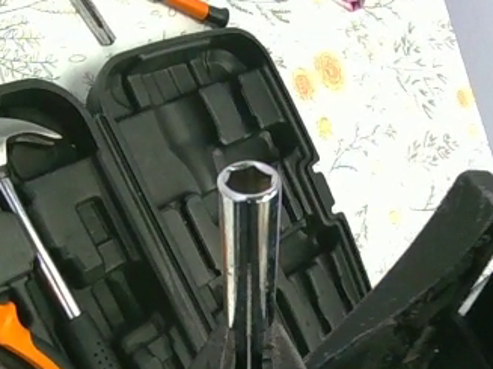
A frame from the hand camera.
Rotate the picture 90 degrees anticlockwise: which edge, top or bottom, is the case at [119, 196] now closer to? Bottom.
Suppose a hand presses on the camera-view left side of the handle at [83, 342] and shoves it sideways; will the handle go away from the gripper or toward the gripper? Toward the gripper.
From the wrist camera's view, if the gripper slides left, is it moving away from or toward the handle? Toward.
